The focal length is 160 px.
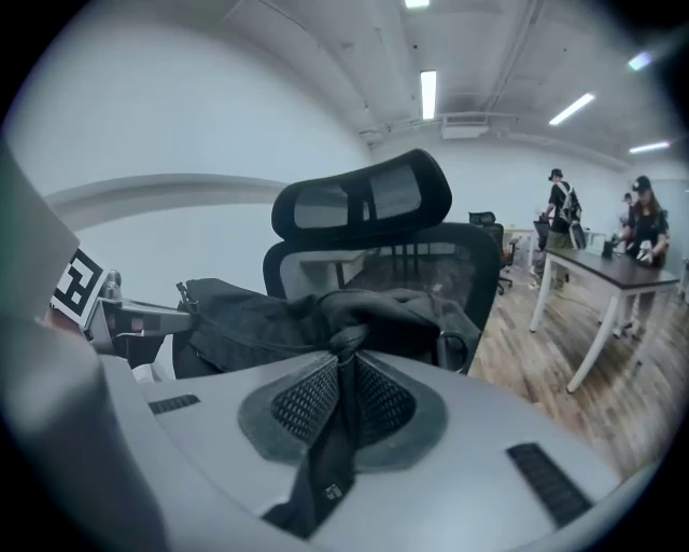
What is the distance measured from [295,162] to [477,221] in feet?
6.672

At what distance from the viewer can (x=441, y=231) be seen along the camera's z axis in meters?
0.245

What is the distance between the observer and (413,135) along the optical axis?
290.3 centimetres

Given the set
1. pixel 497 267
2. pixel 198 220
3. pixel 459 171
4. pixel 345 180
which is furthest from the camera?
pixel 459 171

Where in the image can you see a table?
[603,270]

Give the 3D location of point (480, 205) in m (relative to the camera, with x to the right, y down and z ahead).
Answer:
(2.916, -1.482, 2.787)

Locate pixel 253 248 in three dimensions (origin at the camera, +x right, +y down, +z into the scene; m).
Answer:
(-0.725, -0.194, 1.154)

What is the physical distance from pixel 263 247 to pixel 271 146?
2.865 ft

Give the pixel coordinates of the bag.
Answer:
(313, 318)

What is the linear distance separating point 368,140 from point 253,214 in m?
3.508

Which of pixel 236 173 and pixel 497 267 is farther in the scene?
pixel 236 173

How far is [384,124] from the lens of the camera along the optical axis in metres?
2.495

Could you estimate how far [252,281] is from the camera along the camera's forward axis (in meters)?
1.149

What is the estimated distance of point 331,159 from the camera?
1922 mm

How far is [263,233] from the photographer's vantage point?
1229mm

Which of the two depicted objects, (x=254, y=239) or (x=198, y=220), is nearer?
(x=198, y=220)

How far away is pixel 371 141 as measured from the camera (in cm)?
318.4

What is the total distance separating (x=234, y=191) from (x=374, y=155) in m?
3.681

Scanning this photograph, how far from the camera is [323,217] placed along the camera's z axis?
1.091 ft
